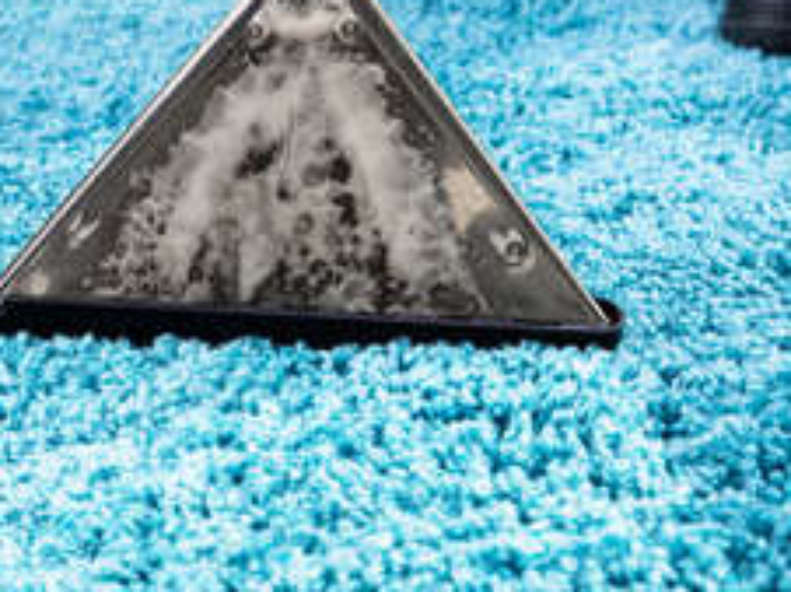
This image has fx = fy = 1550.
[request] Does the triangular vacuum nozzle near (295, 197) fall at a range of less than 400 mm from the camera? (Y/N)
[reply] N
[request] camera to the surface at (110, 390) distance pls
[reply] 544 mm
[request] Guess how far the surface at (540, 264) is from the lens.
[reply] 548 mm
